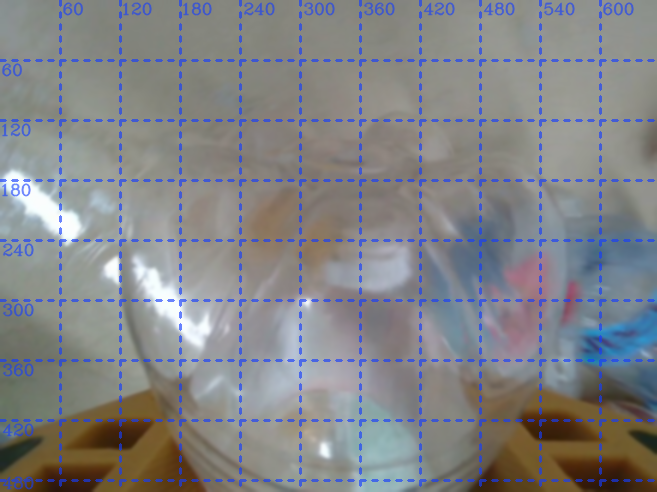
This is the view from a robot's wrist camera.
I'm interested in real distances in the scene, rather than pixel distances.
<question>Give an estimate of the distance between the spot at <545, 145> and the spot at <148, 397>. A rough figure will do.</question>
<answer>approximately 22 cm</answer>
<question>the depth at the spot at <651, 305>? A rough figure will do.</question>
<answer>approximately 20 cm</answer>
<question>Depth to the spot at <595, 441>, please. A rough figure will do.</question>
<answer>approximately 6 cm</answer>
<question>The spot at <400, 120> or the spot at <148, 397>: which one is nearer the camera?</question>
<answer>the spot at <148, 397></answer>
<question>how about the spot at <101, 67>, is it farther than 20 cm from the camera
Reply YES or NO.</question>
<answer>NO</answer>
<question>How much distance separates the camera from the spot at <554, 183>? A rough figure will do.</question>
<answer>approximately 22 cm</answer>
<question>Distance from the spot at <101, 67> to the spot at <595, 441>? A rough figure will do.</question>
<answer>approximately 18 cm</answer>
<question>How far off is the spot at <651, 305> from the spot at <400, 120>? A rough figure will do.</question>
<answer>approximately 16 cm</answer>
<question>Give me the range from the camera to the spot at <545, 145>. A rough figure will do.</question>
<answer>approximately 21 cm</answer>
